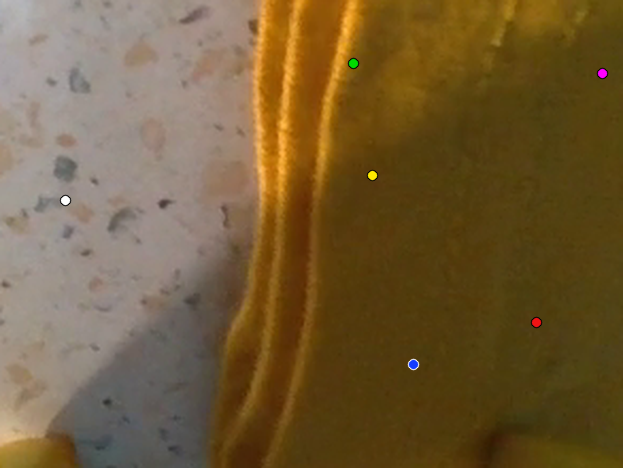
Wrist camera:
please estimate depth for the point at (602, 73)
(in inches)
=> 2.8
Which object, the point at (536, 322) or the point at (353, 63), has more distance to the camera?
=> point at (536, 322)
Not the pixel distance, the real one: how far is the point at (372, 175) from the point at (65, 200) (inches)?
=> 1.1
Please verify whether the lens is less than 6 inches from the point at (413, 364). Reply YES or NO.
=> YES
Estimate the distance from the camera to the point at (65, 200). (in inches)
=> 2.9
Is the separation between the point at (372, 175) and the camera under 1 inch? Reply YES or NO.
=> NO
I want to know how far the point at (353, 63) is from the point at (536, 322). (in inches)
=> 1.4
